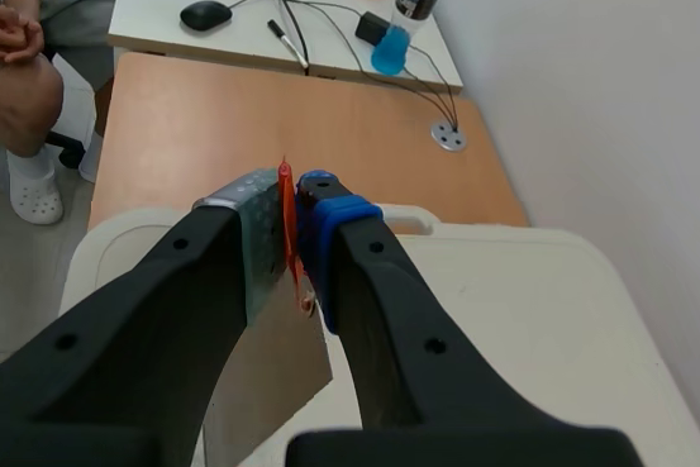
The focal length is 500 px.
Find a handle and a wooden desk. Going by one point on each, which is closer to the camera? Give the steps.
Handle: at (286, 209), depth ~ 12.1 cm
Wooden desk: at (310, 148), depth ~ 81.5 cm
Compare the depths: 12.1 < 81.5
Closer to the camera: handle
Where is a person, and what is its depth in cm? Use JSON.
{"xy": [5, 18], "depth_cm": 81.0}
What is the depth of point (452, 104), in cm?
100.5
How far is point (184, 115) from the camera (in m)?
0.774
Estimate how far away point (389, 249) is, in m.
0.091
